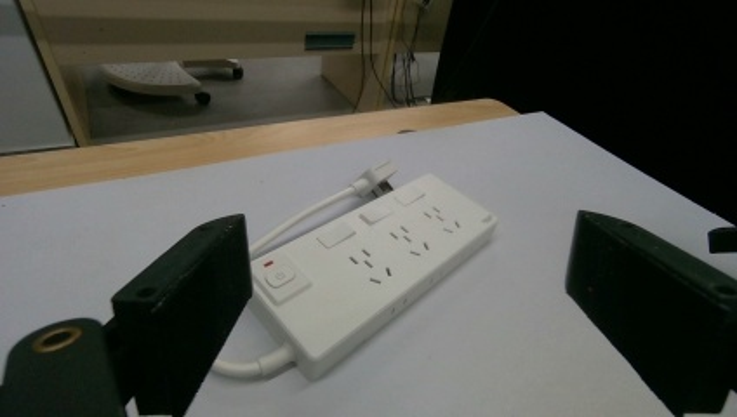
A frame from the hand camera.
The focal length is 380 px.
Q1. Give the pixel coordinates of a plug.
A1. (x=378, y=179)

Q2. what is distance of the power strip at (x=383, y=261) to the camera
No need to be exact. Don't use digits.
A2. two hundred eighty-one millimetres

